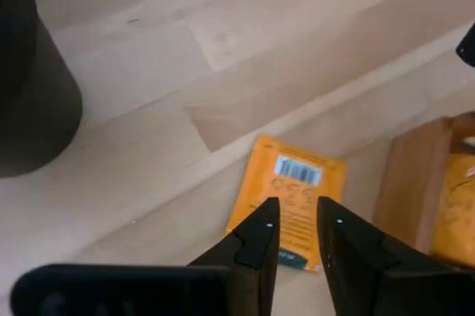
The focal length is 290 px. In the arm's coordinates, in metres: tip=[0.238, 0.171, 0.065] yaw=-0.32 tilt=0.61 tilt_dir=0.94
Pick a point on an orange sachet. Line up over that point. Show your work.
Orange sachet: at (288, 197)
Where the gripper would land: (258, 218)
Error right in the picture ≈ 0.019 m
Error up in the picture ≈ 0.013 m
Picture right, in the arm's axes = (cos(yaw), sin(yaw)) = (cos(-0.32), sin(-0.32)) = (0.949, -0.315)
Picture up, in the arm's axes = (-sin(yaw), cos(yaw)) = (0.315, 0.949)
Move = error right × picture right + error up × picture up = 0.019 × (0.949, -0.315) + 0.013 × (0.315, 0.949) = (0.022, 0.006) m
Target = tip + move = (0.238, 0.171) + (0.022, 0.006) = (0.260, 0.177) m
Distance to move = √(0.022² + 0.006²) = 0.023 m
Lined up to begin with (within 0.02 m)? 0.023 ≥ 0.02, so no
